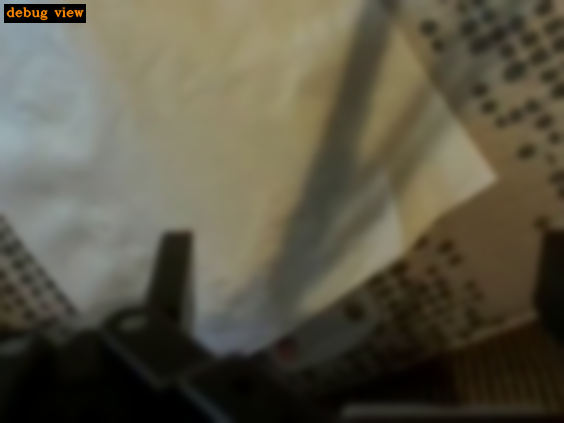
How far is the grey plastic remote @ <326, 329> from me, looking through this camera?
0.246 m

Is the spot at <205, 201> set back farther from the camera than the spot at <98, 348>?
yep

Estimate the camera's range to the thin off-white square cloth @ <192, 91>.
0.236 m

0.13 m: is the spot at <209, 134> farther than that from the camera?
yep

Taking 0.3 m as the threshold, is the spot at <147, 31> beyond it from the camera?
nope

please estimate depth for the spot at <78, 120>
0.243 m

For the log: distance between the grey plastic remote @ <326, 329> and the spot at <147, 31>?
0.123 m

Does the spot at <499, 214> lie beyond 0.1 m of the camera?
yep

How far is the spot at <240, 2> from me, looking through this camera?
0.232 m

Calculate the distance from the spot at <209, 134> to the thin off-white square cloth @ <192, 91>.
0.016 m

